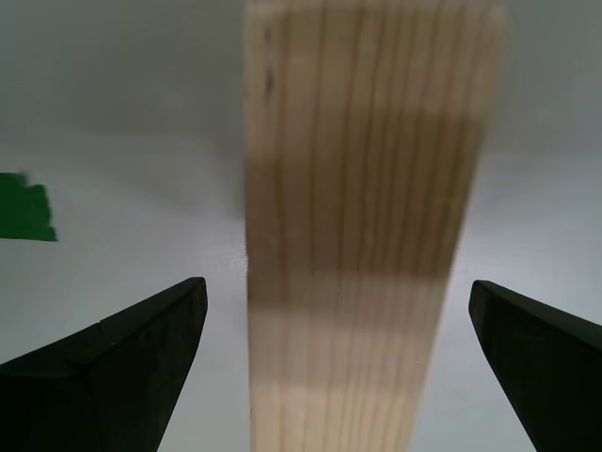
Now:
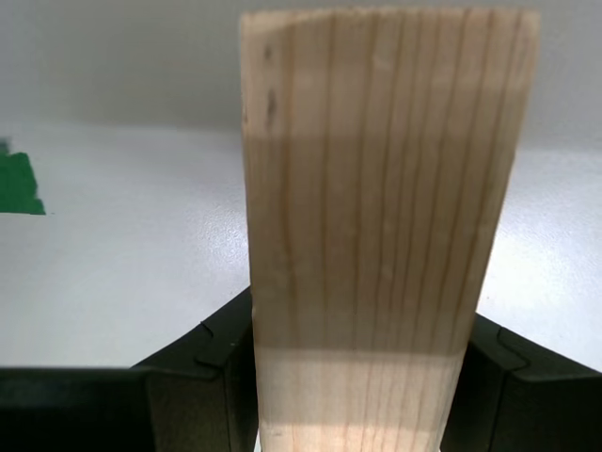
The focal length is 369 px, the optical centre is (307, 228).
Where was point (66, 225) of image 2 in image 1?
[75, 251]
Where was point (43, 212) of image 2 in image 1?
[55, 239]
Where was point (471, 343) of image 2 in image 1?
on the gripper
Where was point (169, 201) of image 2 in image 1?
[174, 230]
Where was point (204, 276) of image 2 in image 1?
hidden
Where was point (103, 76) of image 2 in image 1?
[119, 118]
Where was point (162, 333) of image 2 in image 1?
hidden
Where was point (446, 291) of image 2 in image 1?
moved
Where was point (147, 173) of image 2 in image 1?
[154, 205]
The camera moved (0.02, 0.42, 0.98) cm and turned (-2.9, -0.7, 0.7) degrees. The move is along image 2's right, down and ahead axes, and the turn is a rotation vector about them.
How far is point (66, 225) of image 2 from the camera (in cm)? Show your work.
In image 1: (75, 251)
Lens distortion: small
With the camera's turn undone = (75, 251) rotated by (2.9, 0.7, -0.7) degrees = (82, 235)
Disparity in x = 82 - 66 = 16 px
Pixels from centre = 82 - 307 = -225 px
Depth = (focal length * move right - pixels from centre * move ahead) / disparity = (369 * 0.02 - (-225) * 0.98) / 16 = (7.38 - (-220.5)) / 16 = 227.88 / 16 = 14.2 cm
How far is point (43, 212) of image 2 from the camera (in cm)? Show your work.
In image 1: (55, 239)
Lens distortion: small
With the camera's turn undone = (55, 239) rotated by (2.9, 0.7, -0.7) degrees = (62, 223)
Disparity in x = 62 - 43 = 19 px
Pixels from centre = 62 - 307 = -245 px
Depth = (focal length * move right - pixels from centre * move ahead) / disparity = (369 * 0.02 - (-245) * 0.98) / 19 = (7.38 - (-240.1)) / 19 = 247.48 / 19 = 13.0 cm
